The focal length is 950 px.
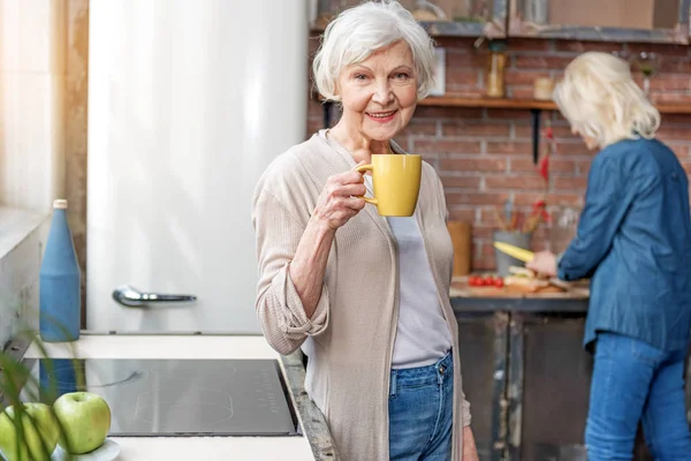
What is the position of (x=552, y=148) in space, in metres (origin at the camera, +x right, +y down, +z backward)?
(0.81, -0.32, -3.73)

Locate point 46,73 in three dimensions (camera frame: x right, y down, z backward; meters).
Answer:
(-0.89, -0.47, -2.85)

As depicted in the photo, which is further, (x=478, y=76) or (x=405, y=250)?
(x=478, y=76)

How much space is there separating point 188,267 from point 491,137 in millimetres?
1653

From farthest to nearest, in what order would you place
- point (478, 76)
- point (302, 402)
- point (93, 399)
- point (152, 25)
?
point (478, 76) → point (152, 25) → point (302, 402) → point (93, 399)

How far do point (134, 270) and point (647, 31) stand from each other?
208 centimetres

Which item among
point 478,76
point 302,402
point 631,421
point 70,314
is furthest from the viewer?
point 478,76

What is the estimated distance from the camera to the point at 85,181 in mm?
3037

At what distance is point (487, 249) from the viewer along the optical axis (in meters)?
3.73

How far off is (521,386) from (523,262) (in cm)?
48

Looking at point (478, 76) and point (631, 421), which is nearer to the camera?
point (631, 421)

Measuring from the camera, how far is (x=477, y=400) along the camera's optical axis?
3.19m

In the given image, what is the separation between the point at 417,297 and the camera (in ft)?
5.07

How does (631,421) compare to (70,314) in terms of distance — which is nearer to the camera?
(70,314)

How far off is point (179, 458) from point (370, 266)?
446 mm

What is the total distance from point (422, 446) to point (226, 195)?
42.4 inches

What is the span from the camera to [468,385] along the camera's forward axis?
3178mm

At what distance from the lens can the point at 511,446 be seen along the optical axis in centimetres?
321

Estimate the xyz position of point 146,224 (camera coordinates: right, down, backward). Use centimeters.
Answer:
(-51, -2, -244)

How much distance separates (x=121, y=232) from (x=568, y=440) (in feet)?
5.58

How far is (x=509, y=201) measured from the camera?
3.71 meters

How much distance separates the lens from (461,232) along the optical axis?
3.53 meters

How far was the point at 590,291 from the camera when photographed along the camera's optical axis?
3039mm
